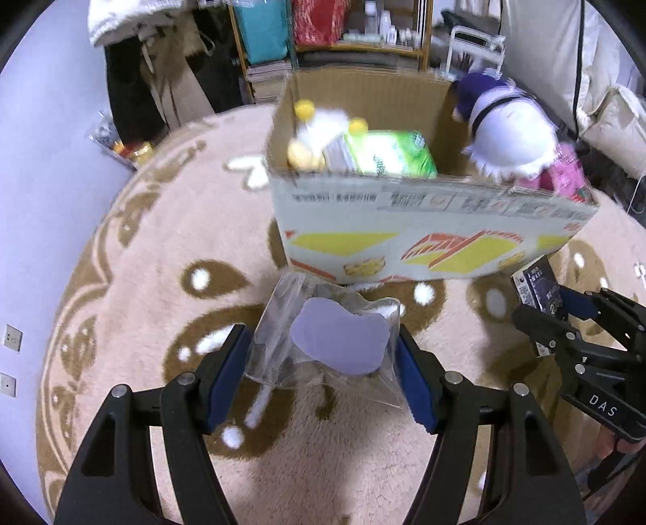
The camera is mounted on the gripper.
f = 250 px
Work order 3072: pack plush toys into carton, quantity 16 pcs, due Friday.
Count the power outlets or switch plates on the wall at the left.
There are two plates on the wall.
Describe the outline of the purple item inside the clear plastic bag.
Rounded and irregular, like a blob
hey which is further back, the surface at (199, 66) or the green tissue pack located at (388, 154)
surface at (199, 66)
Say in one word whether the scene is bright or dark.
Bright
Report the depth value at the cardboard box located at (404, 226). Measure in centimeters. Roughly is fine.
12
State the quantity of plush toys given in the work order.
The work order calls for 16 pcs of plush toys.
